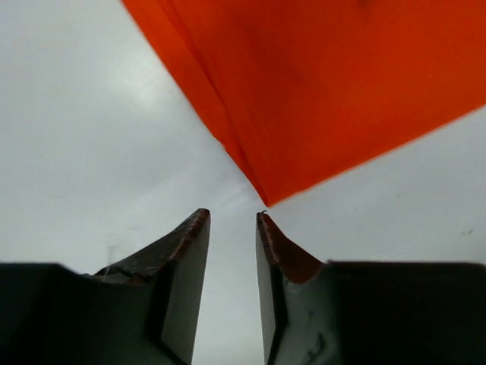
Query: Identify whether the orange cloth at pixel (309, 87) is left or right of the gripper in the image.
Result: Looks like right.
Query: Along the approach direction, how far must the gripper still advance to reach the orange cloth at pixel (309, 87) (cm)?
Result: 6.9cm along the approach axis.
